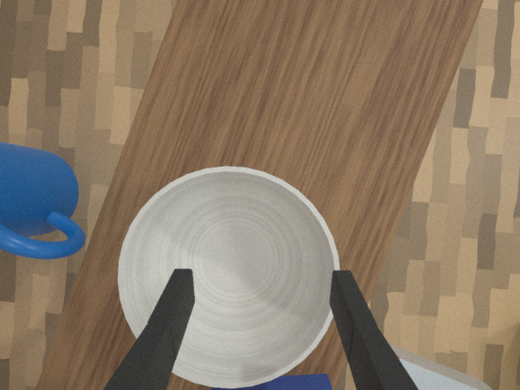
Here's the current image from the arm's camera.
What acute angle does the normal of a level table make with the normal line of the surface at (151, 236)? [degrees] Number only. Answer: 66
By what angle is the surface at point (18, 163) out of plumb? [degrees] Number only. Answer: 0
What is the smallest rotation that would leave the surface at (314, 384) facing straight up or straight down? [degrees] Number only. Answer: 90
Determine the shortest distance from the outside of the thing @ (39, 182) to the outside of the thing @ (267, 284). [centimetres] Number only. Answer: 2.9
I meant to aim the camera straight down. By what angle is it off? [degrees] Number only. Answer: 1
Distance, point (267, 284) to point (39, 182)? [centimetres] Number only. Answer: 16.7
